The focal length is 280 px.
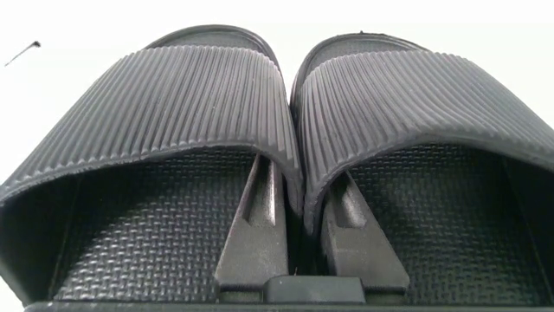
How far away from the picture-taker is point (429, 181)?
10.6 cm

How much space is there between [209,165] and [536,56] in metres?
0.425

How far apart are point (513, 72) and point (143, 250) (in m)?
0.422

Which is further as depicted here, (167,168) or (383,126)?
(167,168)

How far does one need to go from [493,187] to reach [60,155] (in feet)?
0.449

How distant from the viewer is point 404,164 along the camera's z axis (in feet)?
0.357

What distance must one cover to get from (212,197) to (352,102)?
0.189ft

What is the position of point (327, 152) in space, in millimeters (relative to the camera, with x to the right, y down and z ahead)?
(13, -1, 72)

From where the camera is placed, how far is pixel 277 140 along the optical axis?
71 mm

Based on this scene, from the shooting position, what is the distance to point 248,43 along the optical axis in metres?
0.146

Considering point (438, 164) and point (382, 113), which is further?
point (438, 164)

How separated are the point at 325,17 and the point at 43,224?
1.353ft

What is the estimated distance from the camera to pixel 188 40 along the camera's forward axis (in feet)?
0.471

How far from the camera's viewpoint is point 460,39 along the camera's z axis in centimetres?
36.3

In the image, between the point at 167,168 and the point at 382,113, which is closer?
the point at 382,113

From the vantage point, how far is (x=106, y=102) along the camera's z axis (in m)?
0.077

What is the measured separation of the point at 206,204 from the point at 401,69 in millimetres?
78

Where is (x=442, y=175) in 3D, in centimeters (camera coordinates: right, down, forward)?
(6.4, 0.8, 10.7)

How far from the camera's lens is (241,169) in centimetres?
10.9

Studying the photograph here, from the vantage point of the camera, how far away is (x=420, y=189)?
10.5cm

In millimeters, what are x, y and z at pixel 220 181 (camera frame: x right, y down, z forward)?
(-20, 10, 106)
